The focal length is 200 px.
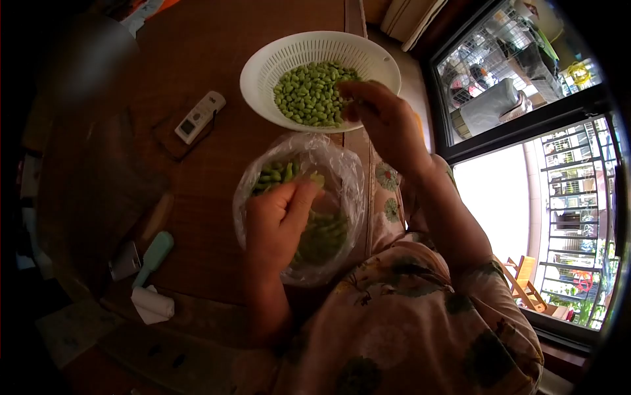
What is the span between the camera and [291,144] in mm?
305

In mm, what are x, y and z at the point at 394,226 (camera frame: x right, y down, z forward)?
(166, 37, 435)

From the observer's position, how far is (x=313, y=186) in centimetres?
22.1

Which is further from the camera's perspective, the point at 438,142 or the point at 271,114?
the point at 438,142

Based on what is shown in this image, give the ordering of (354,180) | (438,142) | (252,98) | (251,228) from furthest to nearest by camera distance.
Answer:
1. (438,142)
2. (354,180)
3. (252,98)
4. (251,228)

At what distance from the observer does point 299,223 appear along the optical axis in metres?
0.213

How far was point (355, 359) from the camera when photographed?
7.26 inches

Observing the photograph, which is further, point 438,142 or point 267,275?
point 438,142

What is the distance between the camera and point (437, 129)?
3.294 ft

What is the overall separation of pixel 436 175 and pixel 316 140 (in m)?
0.195

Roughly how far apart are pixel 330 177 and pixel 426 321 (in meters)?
0.287

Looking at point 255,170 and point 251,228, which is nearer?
point 251,228

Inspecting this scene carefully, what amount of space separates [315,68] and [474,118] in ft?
3.817

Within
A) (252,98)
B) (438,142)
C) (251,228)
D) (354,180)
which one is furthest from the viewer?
(438,142)

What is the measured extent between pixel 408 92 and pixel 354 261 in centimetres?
106.7

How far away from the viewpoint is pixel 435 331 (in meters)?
0.168

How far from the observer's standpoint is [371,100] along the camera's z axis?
19.6cm

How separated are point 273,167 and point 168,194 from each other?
230mm

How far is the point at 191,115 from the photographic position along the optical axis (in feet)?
1.076

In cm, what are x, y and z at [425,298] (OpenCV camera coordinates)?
(13.3, 11.4, 21.7)

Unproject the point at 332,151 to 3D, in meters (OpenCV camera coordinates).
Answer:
(0.020, -0.104, 0.349)

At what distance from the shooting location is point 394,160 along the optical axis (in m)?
0.208

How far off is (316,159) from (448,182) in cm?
23.1
